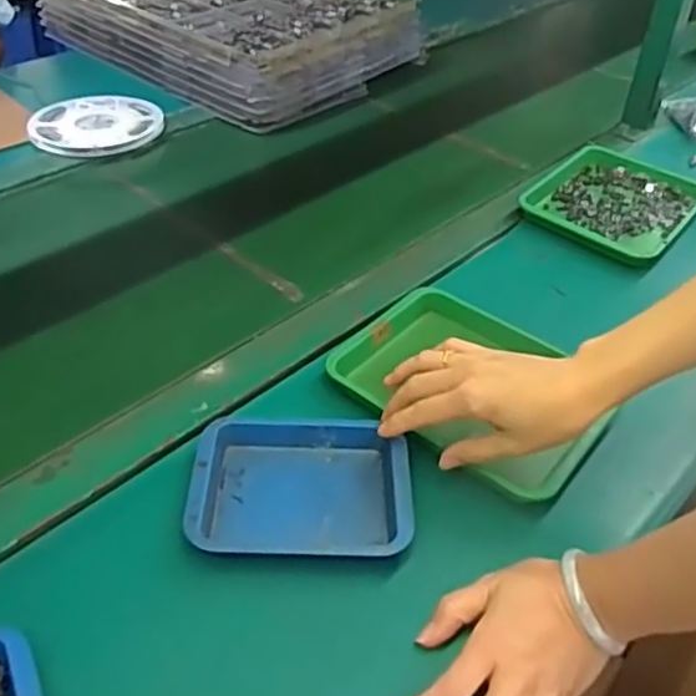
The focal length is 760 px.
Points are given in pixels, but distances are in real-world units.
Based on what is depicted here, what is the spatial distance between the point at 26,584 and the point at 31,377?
195mm

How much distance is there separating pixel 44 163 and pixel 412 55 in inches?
23.81

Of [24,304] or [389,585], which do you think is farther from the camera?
[24,304]

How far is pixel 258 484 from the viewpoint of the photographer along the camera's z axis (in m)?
0.597

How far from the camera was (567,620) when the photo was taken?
1.641 ft

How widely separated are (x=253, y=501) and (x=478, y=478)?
0.170 metres

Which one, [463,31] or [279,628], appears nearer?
[279,628]

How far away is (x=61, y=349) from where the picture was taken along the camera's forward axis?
66.8 cm

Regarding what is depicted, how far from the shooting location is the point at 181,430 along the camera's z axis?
624 millimetres

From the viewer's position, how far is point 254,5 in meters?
1.167

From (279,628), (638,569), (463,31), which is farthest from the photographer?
(463,31)

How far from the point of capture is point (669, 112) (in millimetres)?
1120

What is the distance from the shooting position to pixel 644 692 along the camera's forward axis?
1.122 metres

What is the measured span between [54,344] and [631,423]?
49.0 centimetres

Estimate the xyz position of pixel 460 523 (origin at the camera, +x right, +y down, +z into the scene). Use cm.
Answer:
(8.1, 12.4, 57.9)

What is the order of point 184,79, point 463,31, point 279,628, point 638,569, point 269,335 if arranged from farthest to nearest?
1. point 463,31
2. point 184,79
3. point 269,335
4. point 279,628
5. point 638,569

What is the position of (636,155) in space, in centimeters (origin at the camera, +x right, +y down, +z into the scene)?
(39.6, -26.6, 102.4)

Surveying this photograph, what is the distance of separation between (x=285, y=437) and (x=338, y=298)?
189 mm

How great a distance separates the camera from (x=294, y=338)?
0.717m

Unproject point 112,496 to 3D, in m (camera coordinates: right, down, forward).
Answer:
(-0.173, 0.106, 0.580)

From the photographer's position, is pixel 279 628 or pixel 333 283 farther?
pixel 333 283

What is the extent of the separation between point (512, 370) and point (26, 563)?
0.356 m

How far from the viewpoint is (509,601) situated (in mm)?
499
